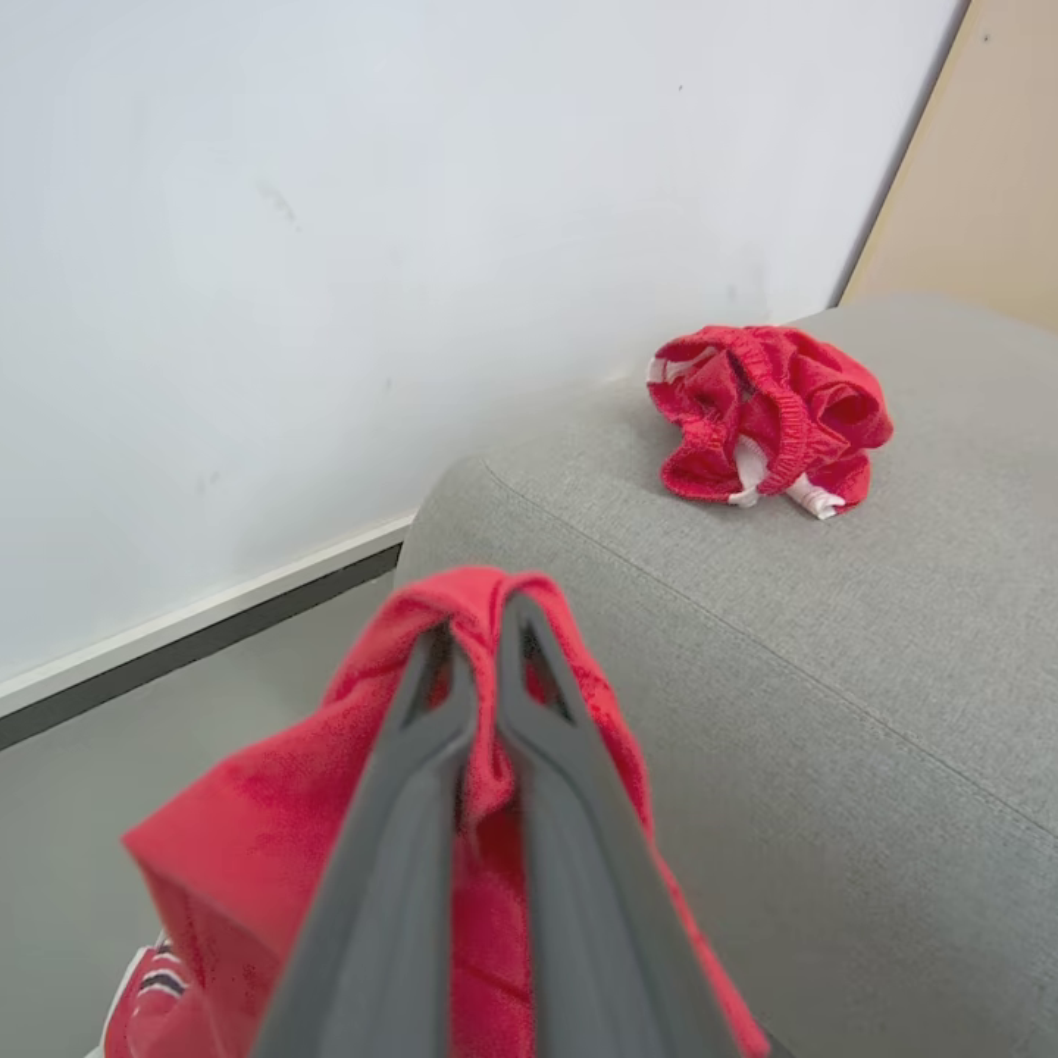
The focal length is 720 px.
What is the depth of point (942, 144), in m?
1.190
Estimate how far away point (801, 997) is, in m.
0.407
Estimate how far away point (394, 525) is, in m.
0.867
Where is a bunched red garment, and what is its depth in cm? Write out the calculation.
Position in the image: (769, 415)
Edges: (653, 402), (892, 433)
Size in the image = sqrt((892 - 653)^2 + (433 - 402)^2) = 241 px
Physical size: about 14.6 cm
Distance from the camera = focal length * physical size / size in the image = 720 * 14.6 / 241 = 43.6 cm
